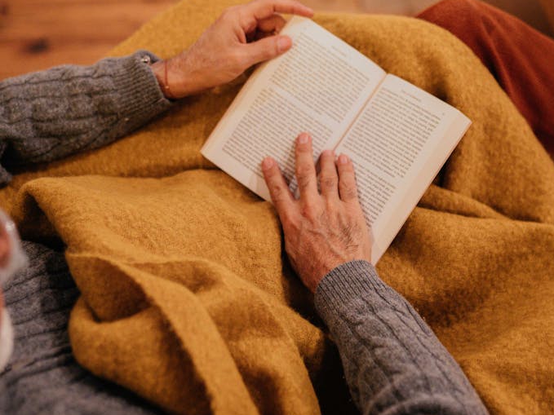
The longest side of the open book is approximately 25 cm.
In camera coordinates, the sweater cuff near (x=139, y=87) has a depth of 101 cm.
